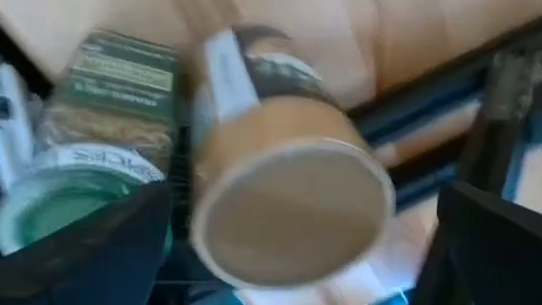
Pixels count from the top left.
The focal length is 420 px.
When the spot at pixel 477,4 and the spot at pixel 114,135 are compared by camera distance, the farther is the spot at pixel 477,4.
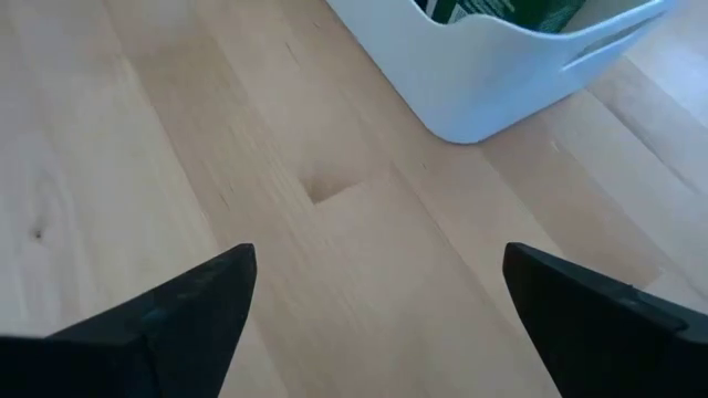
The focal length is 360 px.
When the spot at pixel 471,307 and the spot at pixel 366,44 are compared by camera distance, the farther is the spot at pixel 366,44.
